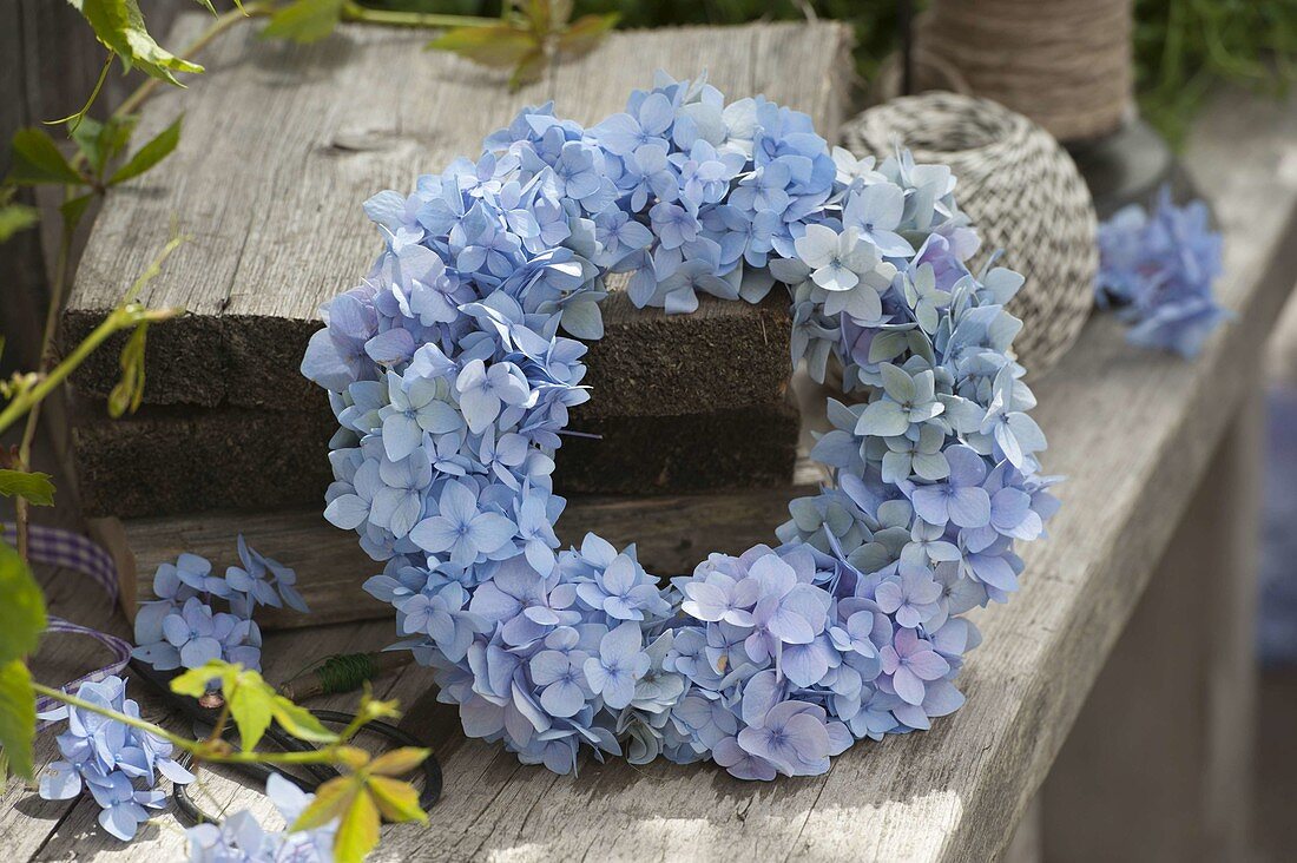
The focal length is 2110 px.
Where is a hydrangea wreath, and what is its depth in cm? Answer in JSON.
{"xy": [515, 386], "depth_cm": 69.3}
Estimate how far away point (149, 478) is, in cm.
79.0
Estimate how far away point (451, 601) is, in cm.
70.5
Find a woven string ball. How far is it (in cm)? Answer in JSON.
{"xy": [1003, 204], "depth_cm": 87.9}
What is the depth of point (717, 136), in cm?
73.0
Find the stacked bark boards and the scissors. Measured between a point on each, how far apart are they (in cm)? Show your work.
Stacked bark boards: at (316, 249), depth ≈ 80.2 cm
Scissors: at (284, 743), depth ≈ 75.8 cm
Offset across the image ≈ 18.1 cm
Depth offset = 80.2 - 75.8 = 4.4 cm
Total distance = √(offset across the image² + depth offset²) = √(18.1² + 4.4²) = 18.6 cm
